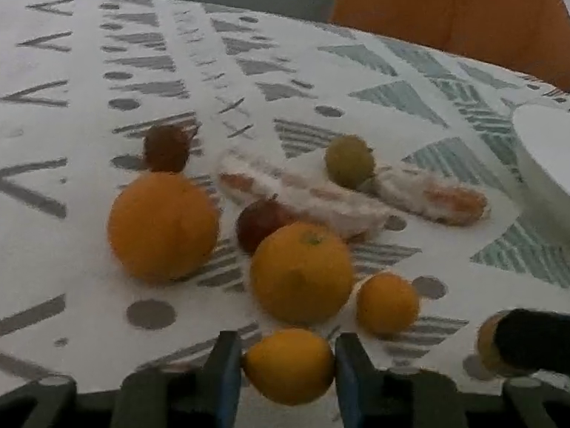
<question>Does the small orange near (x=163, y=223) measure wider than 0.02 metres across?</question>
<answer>yes</answer>
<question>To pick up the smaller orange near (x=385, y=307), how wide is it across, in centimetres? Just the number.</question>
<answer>2.4</answer>
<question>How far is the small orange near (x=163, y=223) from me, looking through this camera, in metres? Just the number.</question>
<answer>0.187</answer>
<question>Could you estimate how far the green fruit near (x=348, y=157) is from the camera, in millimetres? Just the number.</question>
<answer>285</answer>
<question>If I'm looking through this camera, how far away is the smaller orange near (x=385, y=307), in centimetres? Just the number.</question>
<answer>20.4</answer>
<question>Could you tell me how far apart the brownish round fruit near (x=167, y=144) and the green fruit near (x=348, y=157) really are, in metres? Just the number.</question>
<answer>0.094</answer>
